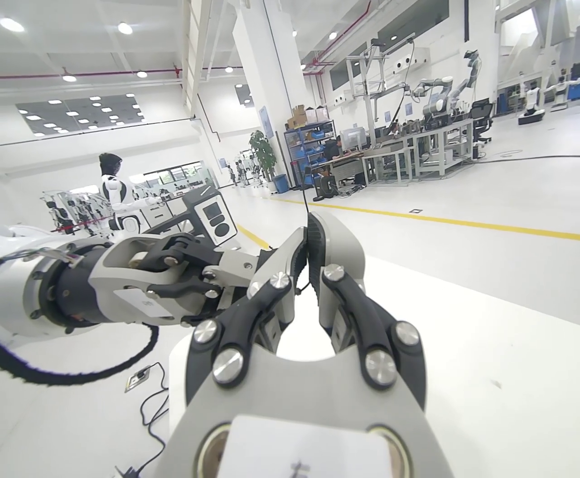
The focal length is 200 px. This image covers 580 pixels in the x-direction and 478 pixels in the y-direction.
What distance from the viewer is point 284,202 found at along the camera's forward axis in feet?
15.73

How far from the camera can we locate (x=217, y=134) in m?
6.87

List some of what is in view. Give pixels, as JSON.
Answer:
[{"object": "black zip tie", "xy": [305, 195]}]

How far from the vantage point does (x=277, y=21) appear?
14.438ft

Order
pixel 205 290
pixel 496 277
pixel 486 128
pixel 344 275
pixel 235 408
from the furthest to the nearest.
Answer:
pixel 486 128 → pixel 496 277 → pixel 205 290 → pixel 344 275 → pixel 235 408

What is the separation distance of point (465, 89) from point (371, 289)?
5.28 m

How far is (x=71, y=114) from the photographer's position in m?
5.44

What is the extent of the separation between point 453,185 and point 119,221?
4439 millimetres

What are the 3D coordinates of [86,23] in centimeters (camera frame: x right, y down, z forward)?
(-453.8, -411.2, 407.3)

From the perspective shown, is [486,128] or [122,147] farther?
[122,147]

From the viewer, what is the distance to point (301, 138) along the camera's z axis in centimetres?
479.1

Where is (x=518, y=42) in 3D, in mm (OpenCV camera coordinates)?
(4941, -4253, 4689)

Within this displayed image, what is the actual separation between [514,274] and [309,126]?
4.53 meters

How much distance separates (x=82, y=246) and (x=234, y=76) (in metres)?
8.44

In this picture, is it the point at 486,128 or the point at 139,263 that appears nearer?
the point at 139,263

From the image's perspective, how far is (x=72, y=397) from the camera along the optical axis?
4.139ft

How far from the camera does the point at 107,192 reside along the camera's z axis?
7.058ft

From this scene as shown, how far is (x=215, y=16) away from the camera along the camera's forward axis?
15.048 feet
